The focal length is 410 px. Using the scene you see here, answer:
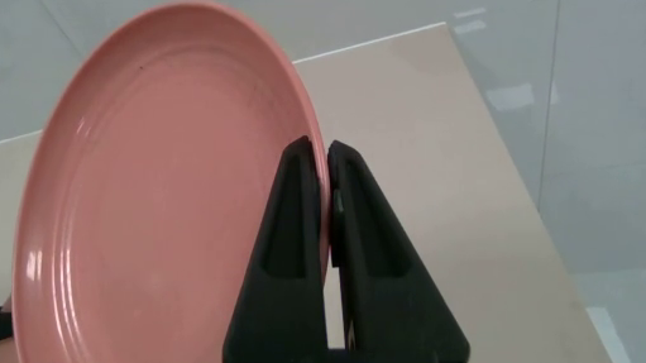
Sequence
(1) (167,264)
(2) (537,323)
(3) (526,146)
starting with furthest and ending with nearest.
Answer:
(3) (526,146)
(2) (537,323)
(1) (167,264)

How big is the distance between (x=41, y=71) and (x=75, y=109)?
712 millimetres

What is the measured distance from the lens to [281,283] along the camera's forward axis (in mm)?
76

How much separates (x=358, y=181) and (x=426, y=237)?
0.977 ft

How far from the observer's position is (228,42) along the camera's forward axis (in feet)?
0.468

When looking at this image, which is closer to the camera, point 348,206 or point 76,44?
point 348,206

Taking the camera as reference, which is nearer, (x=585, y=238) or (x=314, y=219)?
(x=314, y=219)

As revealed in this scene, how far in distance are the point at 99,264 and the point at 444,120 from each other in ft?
1.336

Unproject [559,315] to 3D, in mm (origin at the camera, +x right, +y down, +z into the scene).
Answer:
(166, 94, 308)

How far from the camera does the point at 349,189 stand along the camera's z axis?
0.099 metres

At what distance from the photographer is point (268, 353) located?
0.212ft

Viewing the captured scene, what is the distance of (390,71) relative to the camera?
592 millimetres

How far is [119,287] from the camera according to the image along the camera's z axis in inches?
6.49

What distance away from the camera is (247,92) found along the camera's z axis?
5.60 inches

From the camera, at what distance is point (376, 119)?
52.4 cm

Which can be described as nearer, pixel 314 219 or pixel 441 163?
pixel 314 219

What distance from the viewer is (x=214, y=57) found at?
149 mm

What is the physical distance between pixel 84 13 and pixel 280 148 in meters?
0.688

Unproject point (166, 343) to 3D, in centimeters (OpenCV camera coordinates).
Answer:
(-5.8, 6.0, 15.0)

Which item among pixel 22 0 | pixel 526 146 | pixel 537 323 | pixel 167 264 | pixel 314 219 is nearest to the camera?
pixel 314 219

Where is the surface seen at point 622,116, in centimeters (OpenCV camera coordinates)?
(54.6, -11.9, 78.8)

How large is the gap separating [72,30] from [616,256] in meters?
1.212

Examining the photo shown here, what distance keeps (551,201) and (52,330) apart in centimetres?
99.4
